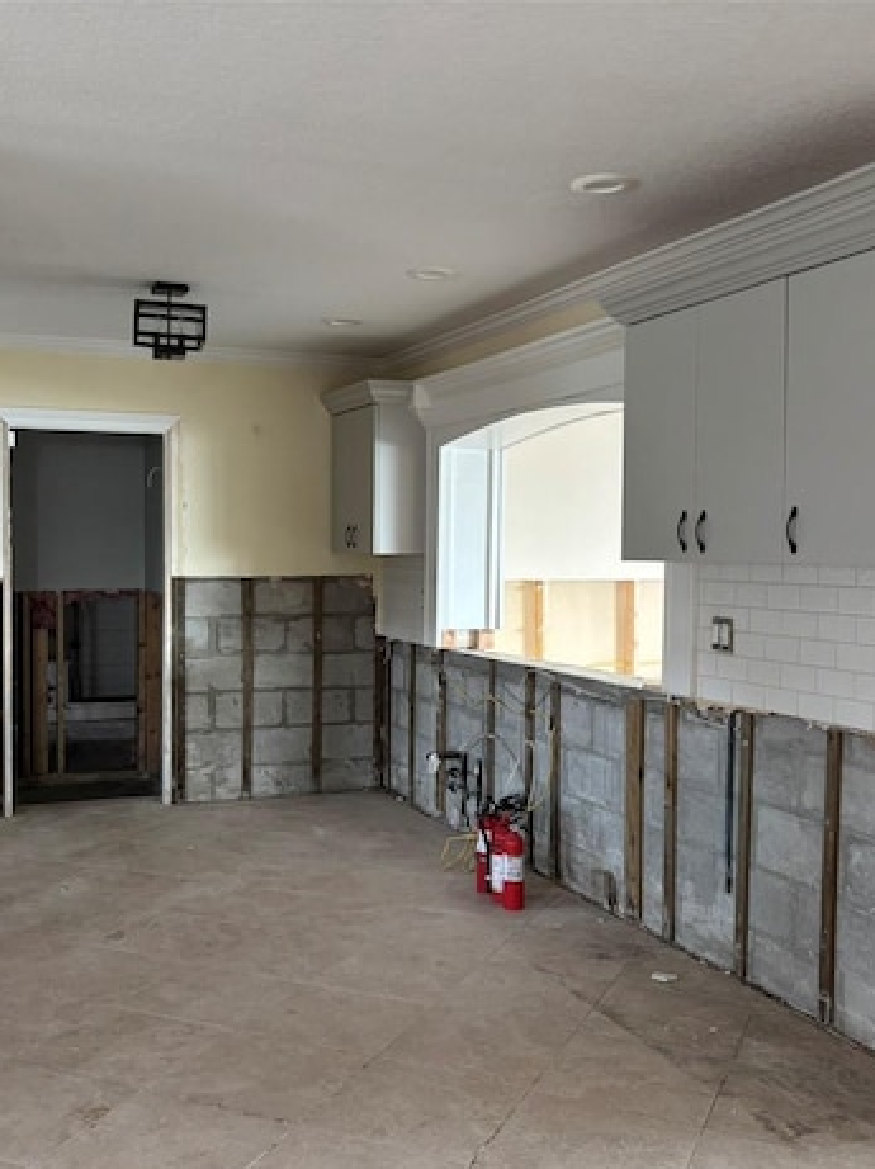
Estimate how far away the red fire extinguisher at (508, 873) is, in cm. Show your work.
Endpoints: (508, 824), (507, 910)
Physical size ≈ 37.1 cm
Size in pixels = √((508 - 507)² + (910 - 824)²) = 86 px
Focal length ≈ 1180 px
Depth = focal length × physical size / size in pixels = 1180 × 37.1 / 86 = 509.0 cm
